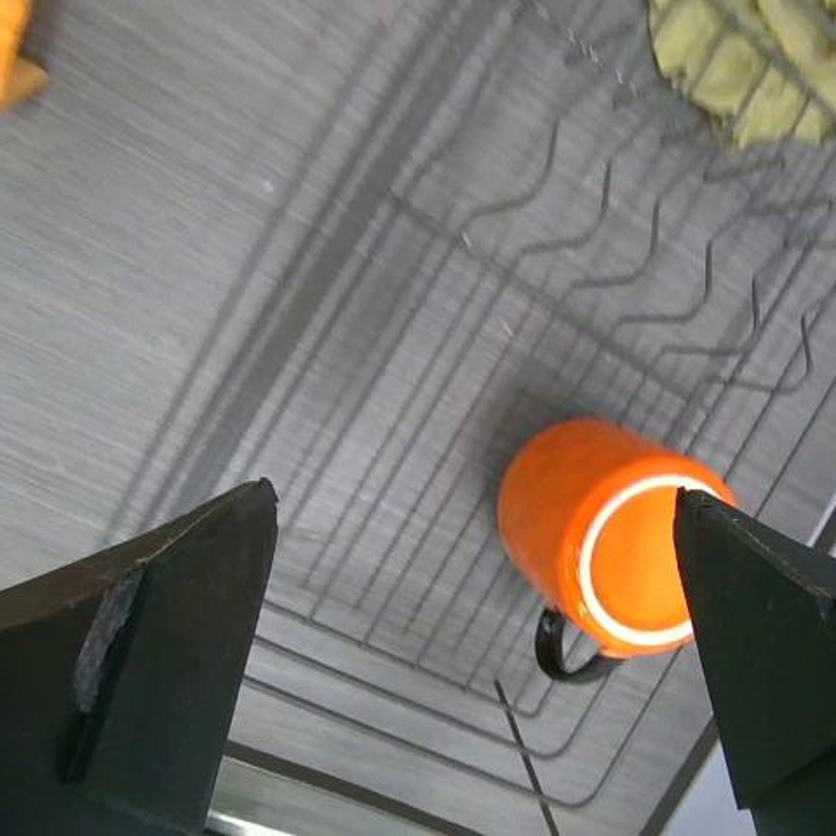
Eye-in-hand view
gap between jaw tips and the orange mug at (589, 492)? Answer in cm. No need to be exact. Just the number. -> 12
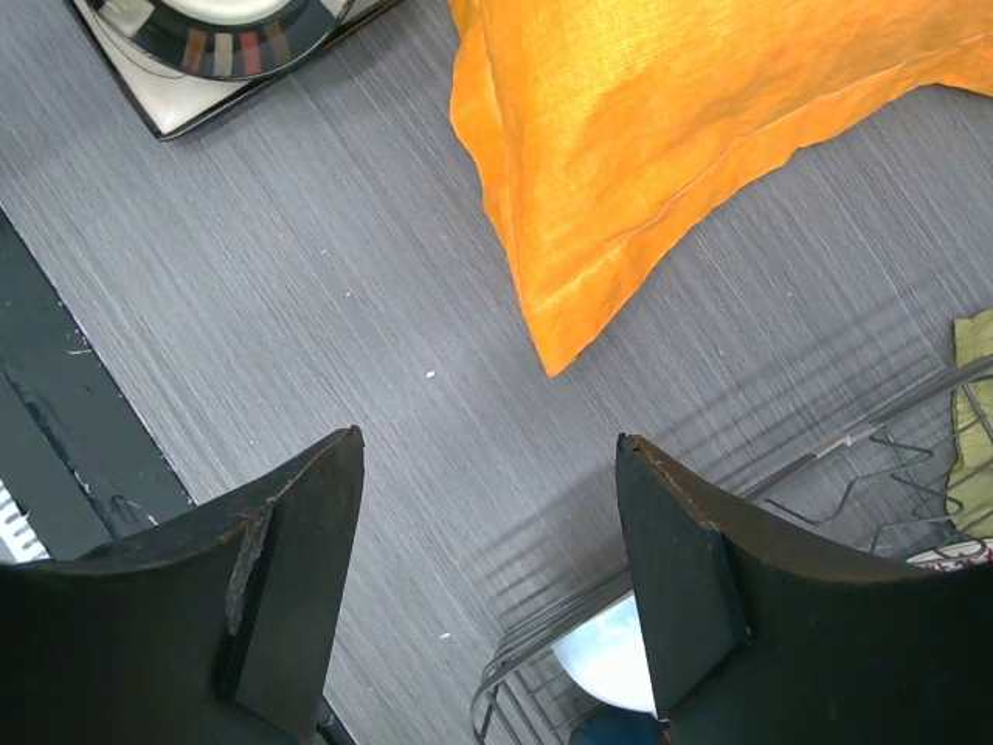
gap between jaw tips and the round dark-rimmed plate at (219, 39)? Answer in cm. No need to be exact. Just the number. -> 39
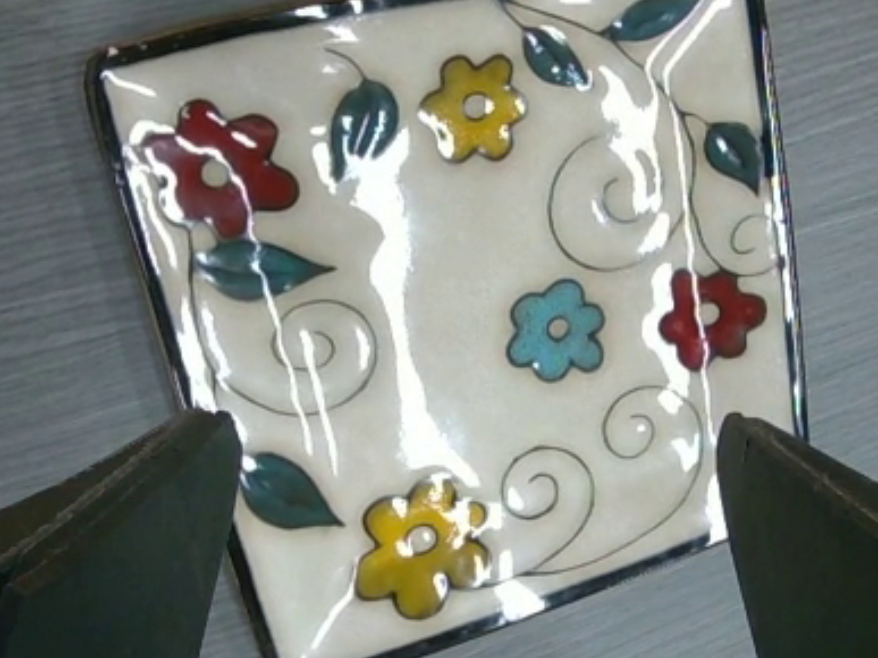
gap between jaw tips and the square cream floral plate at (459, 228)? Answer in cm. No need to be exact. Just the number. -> 14
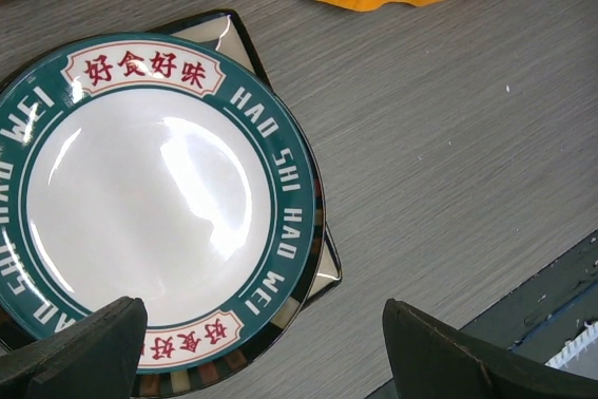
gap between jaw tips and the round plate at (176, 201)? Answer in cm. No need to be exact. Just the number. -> 14
